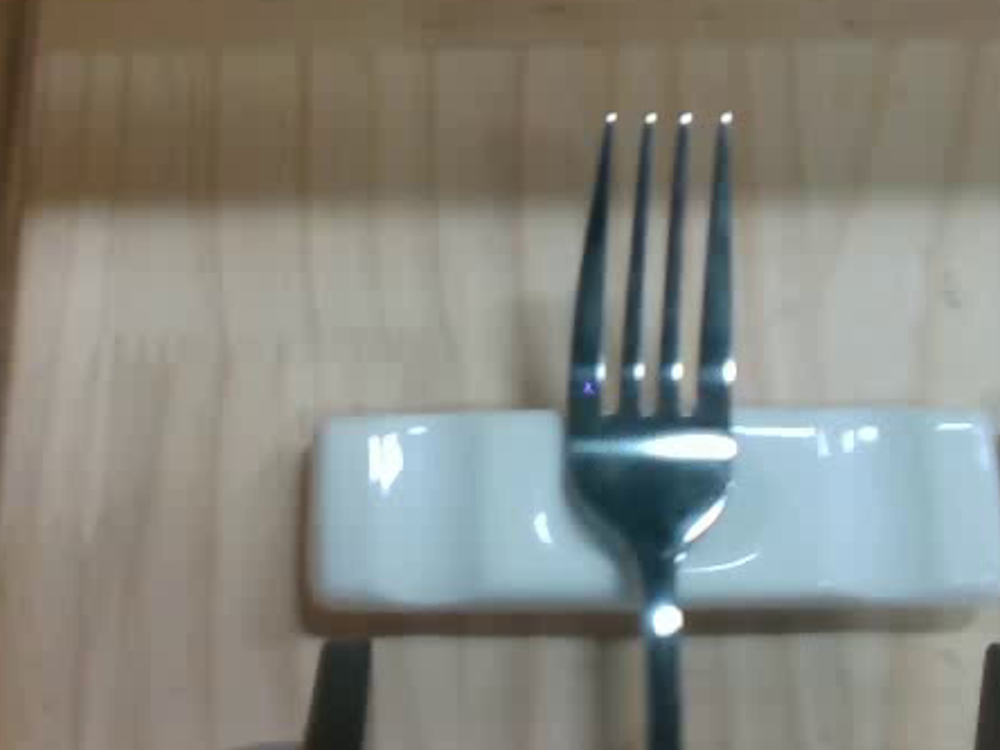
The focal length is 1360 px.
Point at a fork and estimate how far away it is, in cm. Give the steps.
Location: (647, 469)
Edge pixels: (582, 505), (721, 505)
Size in the image = 721 - 582 = 139 px
Physical size: about 2.3 cm
Distance from the camera = focal length * physical size / size in the image = 1360 * 2.3 / 139 = 22.5 cm
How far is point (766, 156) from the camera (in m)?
0.26
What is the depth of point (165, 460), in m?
0.24
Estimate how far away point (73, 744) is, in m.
0.23
